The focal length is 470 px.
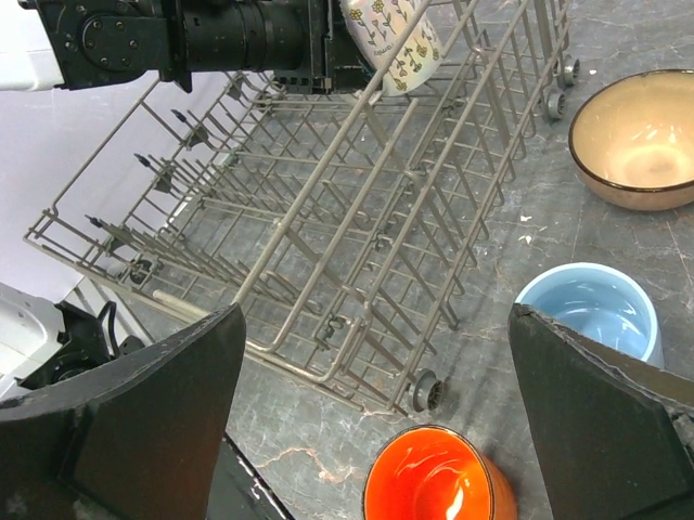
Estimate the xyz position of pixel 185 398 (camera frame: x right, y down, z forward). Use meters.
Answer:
(-0.036, 0.031, 0.107)

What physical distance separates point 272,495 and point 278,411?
77 mm

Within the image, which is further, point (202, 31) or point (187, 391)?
point (202, 31)

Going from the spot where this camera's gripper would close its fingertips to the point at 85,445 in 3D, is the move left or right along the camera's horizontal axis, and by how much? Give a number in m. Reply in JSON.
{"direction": "left", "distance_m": 0.048}

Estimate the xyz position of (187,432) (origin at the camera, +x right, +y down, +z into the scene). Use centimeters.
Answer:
(-3.6, 3.9, 10.7)

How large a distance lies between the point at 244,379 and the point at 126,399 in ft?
1.490

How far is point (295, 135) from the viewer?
2.322 ft

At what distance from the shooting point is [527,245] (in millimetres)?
434

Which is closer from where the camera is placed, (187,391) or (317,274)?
(187,391)

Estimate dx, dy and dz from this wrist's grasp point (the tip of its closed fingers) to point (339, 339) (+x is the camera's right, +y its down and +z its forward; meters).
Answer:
(-0.016, 0.065, 0.334)

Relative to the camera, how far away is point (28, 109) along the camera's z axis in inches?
25.64

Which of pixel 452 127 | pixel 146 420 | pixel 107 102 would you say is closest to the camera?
pixel 146 420

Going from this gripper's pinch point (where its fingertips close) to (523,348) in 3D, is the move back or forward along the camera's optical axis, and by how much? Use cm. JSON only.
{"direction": "back", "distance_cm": 1.9}

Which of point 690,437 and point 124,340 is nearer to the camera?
point 690,437

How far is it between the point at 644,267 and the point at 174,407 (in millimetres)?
393

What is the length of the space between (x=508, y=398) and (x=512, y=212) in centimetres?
18.6

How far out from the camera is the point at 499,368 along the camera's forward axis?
0.389 m

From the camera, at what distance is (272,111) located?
771mm

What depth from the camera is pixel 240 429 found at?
487 mm

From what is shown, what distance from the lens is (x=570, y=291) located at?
1.121 ft

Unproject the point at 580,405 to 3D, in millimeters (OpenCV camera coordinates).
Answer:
(48, 30, 93)

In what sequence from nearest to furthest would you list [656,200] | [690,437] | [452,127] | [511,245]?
1. [690,437]
2. [656,200]
3. [511,245]
4. [452,127]

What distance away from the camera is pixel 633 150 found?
0.410 metres

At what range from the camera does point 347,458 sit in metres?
0.415

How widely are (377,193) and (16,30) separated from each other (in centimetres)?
36.0

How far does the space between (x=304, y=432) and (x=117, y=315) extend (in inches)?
15.05

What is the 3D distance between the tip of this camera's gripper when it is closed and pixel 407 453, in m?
0.207
